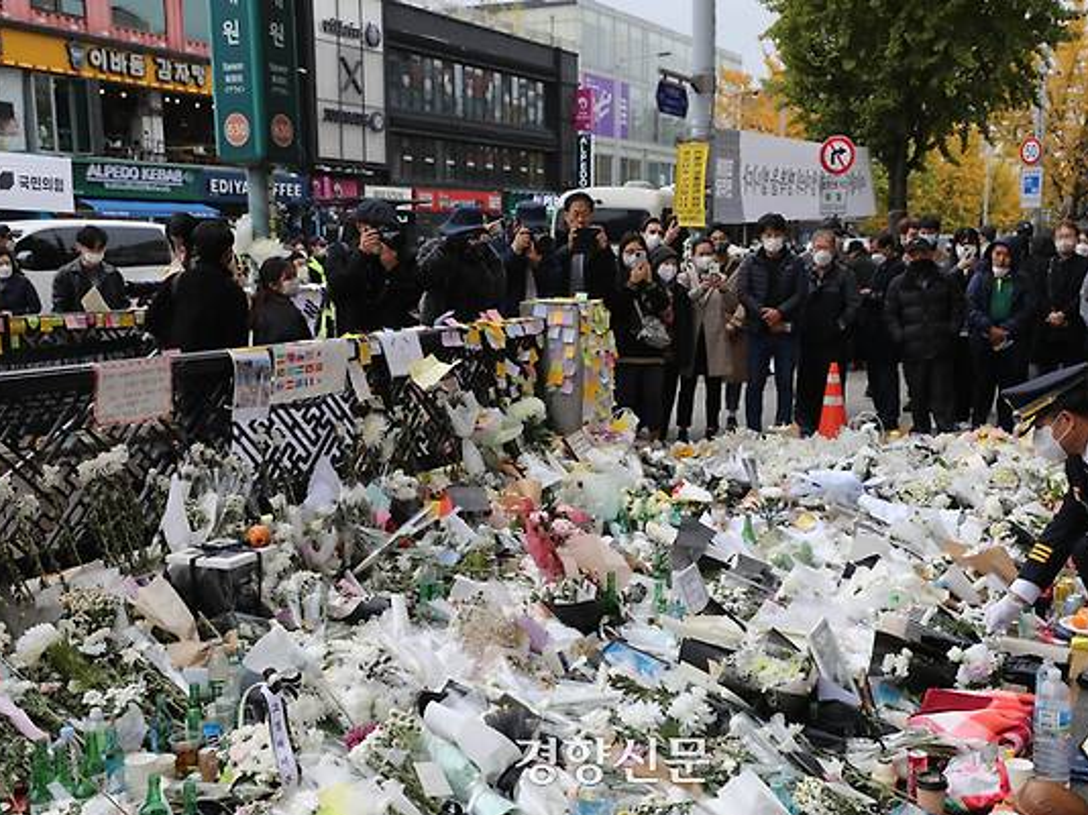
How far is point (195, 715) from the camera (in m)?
3.695
